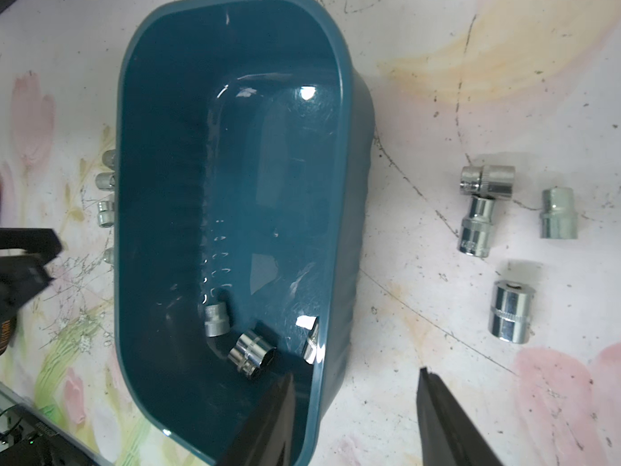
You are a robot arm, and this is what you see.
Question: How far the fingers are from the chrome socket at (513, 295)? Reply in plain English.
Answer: Around 102 millimeters to the chrome socket at (513, 295).

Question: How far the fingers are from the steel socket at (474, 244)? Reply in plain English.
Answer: Around 99 millimeters to the steel socket at (474, 244).

